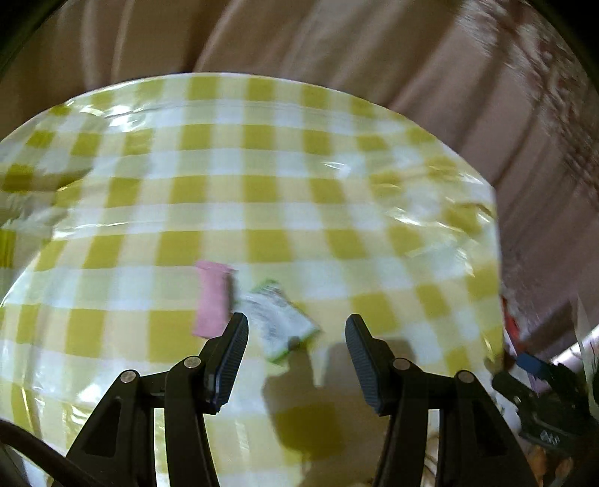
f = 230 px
[request] camera to the pink oblong wrapper at <212, 301> distance pls
Report lengths in meters.
[reply] 0.20 m
[request] Verify: the white-and-green sachet at <278, 318> has smaller depth from the camera than the table at <262, 209>.
[reply] yep
[request] Between the pink oblong wrapper at <212, 301> and the spot at pixel <280, 279>, what's the distance? Report lengths in meters.
[reply] 0.08 m
[request] So how far is the table at <262, 209> from the white-and-green sachet at <278, 318>? Report lengths in meters.
[reply] 0.16 m
[request] Of the two, the spot at pixel <122, 269> and the spot at pixel <343, 236>, which is closest to the camera?
[reply] the spot at pixel <122, 269>
